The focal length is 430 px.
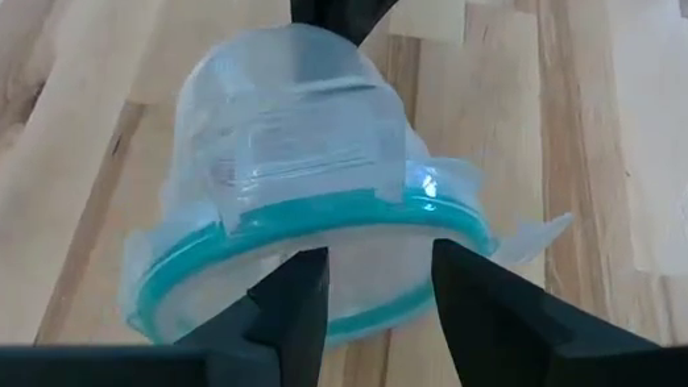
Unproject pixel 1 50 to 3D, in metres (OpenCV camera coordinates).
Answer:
(-0.185, -0.077, 0.228)

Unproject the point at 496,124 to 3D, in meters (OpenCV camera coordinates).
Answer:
(0.083, -0.038, 0.231)

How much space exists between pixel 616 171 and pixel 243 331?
0.752 ft

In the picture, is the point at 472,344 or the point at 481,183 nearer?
the point at 472,344

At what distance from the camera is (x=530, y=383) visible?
2.46 inches

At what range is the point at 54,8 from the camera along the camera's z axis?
0.24 m

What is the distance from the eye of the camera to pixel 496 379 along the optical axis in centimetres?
7.3

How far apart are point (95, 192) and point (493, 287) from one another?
0.20 metres

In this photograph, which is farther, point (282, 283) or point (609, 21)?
point (609, 21)

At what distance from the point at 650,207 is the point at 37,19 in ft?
1.14

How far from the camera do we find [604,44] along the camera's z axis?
0.836 ft

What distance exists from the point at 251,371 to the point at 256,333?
0.01m

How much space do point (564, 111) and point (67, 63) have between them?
27.4 cm

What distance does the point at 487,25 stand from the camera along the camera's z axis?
0.26m

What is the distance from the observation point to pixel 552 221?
212mm

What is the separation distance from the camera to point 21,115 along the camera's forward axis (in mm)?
216

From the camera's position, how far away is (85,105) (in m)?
0.22

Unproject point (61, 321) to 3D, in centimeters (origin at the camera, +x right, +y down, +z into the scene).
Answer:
(-12.3, 5.6, 18.6)

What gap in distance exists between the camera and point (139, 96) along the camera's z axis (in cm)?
22.4

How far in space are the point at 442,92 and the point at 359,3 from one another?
0.260ft
